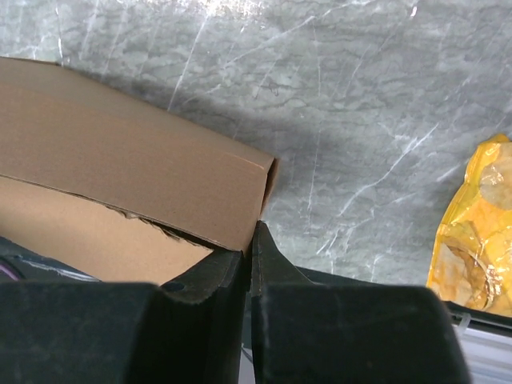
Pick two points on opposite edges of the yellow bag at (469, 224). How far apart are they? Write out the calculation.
Real size ≈ 14.0 cm
Edge pixels: (469, 162), (469, 307)
Size in pixels = 307 − 162 = 145 px
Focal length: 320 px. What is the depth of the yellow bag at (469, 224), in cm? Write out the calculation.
Depth = focal length × real size / size in pixels = 320 × 14.0 / 145 = 30.9 cm
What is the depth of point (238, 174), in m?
0.154
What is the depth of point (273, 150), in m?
0.330
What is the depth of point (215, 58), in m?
0.305
